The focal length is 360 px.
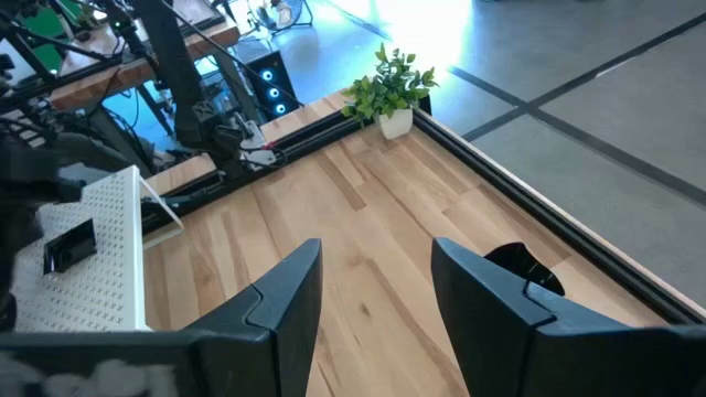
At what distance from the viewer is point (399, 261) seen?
51.9 cm

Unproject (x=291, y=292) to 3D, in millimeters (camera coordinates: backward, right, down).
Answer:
(-70, -12, 19)

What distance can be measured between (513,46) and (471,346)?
2.939 meters

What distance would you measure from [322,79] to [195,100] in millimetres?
2333

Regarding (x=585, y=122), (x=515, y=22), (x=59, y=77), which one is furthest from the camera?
(x=515, y=22)

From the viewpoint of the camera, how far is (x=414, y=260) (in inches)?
20.27

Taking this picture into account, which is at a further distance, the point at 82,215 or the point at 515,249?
the point at 82,215

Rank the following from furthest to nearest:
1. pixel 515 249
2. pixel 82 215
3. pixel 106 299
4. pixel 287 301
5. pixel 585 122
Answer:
1. pixel 585 122
2. pixel 82 215
3. pixel 515 249
4. pixel 106 299
5. pixel 287 301

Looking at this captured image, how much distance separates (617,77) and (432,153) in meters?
2.074

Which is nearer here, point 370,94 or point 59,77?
point 370,94

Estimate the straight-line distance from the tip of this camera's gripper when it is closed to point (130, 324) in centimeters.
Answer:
35.3

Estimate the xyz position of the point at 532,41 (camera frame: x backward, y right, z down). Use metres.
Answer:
(-2.557, 1.302, -1.110)

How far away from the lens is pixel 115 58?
146.0 centimetres

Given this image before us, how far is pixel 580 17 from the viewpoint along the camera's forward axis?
2.627 m

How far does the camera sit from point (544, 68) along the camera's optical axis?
7.511 feet

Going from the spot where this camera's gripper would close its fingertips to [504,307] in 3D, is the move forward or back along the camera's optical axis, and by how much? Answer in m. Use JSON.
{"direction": "back", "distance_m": 0.041}

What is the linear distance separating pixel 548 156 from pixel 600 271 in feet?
4.956

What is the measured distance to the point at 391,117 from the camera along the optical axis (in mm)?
651

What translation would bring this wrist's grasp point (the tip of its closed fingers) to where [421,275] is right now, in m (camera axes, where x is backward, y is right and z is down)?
(-0.386, 0.087, 0.091)

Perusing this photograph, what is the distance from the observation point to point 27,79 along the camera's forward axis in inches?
58.82

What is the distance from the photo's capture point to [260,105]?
2239mm

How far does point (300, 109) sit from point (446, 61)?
6.869 ft

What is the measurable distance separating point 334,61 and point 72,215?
9.074ft

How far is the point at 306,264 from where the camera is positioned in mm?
85

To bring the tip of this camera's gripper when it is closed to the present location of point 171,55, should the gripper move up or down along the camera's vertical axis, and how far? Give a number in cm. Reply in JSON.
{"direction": "up", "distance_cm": 23.8}

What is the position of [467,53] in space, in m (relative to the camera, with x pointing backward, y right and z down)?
(-2.630, 0.854, -1.048)

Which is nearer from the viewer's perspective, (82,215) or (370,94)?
(82,215)
